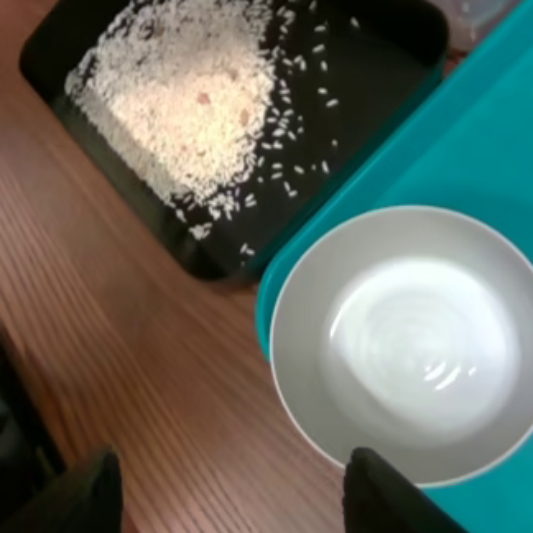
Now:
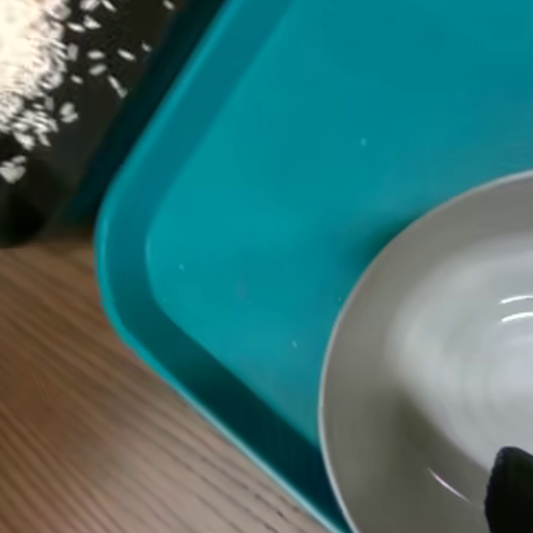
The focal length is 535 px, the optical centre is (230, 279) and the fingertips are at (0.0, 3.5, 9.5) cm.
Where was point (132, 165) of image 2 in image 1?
[294, 243]
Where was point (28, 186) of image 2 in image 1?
[210, 244]
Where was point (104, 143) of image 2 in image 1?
[285, 226]
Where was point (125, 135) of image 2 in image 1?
[296, 223]
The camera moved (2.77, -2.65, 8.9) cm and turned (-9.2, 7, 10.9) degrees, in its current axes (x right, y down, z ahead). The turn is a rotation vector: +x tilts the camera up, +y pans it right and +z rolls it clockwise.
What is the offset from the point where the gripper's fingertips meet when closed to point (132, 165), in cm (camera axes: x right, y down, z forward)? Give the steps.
In image 1: (294, 243)
Lens distortion: small
Without the rotation = (294, 243) rotated by (9.2, -7, -10.9) degrees = (213, 150)
Shift in x = 213 − 132 = 81 px
Pixels from centre = 213 − 230 = -17 px
Depth = (focal length × move right − pixels from centre × move ahead) / shift = (535 × 2.77 − (-17) × 8.9) / 81 = (1481.95 − (-151.3)) / 81 = 1633.25 / 81 = 20.2 cm
Right of the camera = (x − centre x) × depth / focal length = (132 − 230) × 20.2 / 535 = -3.7 cm
Down from the camera = (y − centre y) × depth / focal length = (165 − 279) × 20.2 / 535 = -4.3 cm
From the fingertips = (right, down, depth) − fingertips = (-3.7, -4.3, 20.2) − (0.0, 3.5, 9.5) = (-3.7, -7.8, 10.7) cm
If I closed now, would that point be between the fingertips? no
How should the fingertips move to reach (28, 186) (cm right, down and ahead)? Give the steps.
In image 1: (210, 244)
Lens distortion: small
Without the rotation = (210, 244) rotated by (9.2, -7, -10.9) degrees = (128, 166)
Shift in x = 128 − 28 = 100 px
Pixels from centre = 128 − 230 = -102 px
Depth = (focal length × move right − pixels from centre × move ahead) / shift = (535 × 2.77 − (-102) × 8.9) / 100 = (1481.95 − (-907.8)) / 100 = 2389.75 / 100 = 23.9 cm
Right of the camera = (x − centre x) × depth / focal length = (28 − 230) × 23.9 / 535 = -9.0 cm
Down from the camera = (y − centre y) × depth / focal length = (186 − 279) × 23.9 / 535 = -4.2 cm
From the fingertips = (right, down, depth) − fingertips = (-9.0, -4.2, 23.9) − (0.0, 3.5, 9.5) = (-9.0, -7.7, 14.4) cm
If I closed now, would that point be between the fingertips? no
